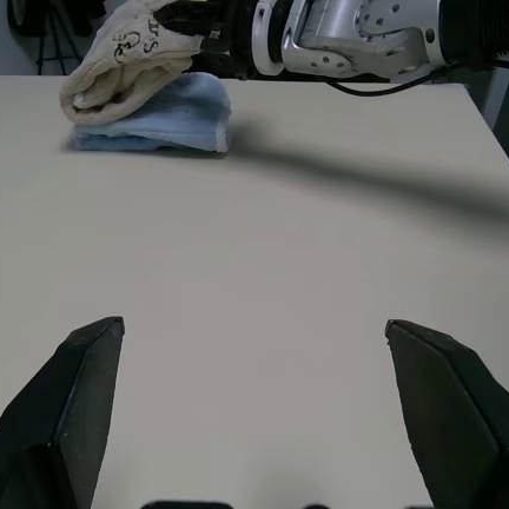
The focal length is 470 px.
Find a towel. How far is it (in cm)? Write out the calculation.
Position in the image: (120, 58)
Opposite edges: (98, 31), (151, 97)
Size in the image = √((151 − 98)² + (97 − 31)²) = 85 px
True size ≈ 8.6 cm
Depth = focal length × true size / size in the image = 470 × 8.6 / 85 = 47.6 cm
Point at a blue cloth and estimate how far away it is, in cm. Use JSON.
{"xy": [157, 118], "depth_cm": 50.7}
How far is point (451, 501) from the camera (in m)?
0.08
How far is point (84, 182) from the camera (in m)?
0.46
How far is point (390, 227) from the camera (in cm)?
36.7
